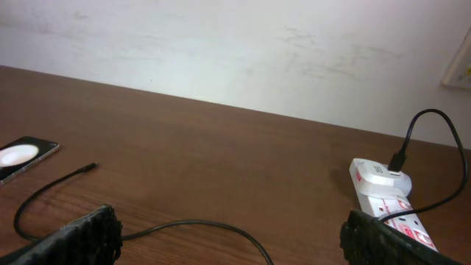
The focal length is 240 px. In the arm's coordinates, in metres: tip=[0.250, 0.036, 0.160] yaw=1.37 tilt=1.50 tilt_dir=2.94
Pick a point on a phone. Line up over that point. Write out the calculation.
Phone: at (28, 149)
Going straight down, the gripper lands: below the image
Error right in the image ≈ -0.315 m
Error up in the image ≈ 0.248 m
Image right, in the arm's axes = (cos(yaw), sin(yaw)) = (cos(1.37), sin(1.37)) = (0.199, 0.980)
Image up, in the arm's axes = (-sin(yaw), cos(yaw)) = (-0.980, 0.199)
Move = error right × image right + error up × image up = -0.315 × (0.199, 0.980) + 0.248 × (-0.980, 0.199) = (-0.306, -0.259) m
Target = tip + move = (0.250, 0.036) + (-0.306, -0.259) = (-0.056, -0.223) m
Length of the move = √((-0.306)² + (-0.259)²) = 0.401 m
Already lined up (within 0.02 m)? 0.401 ≥ 0.02, so no
